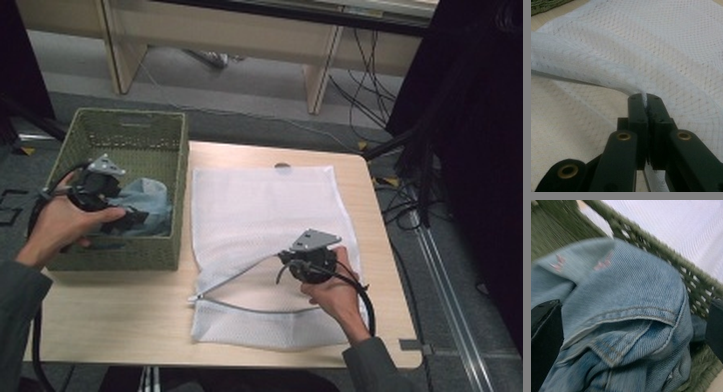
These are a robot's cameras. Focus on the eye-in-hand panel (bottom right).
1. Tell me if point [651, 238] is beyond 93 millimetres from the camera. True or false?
True
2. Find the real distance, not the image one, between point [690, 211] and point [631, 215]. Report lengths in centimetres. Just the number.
11
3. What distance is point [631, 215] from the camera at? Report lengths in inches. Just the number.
13
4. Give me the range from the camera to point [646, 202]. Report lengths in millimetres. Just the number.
348
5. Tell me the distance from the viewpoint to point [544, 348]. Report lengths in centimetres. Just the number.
8
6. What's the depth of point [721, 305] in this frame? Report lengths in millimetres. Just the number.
88
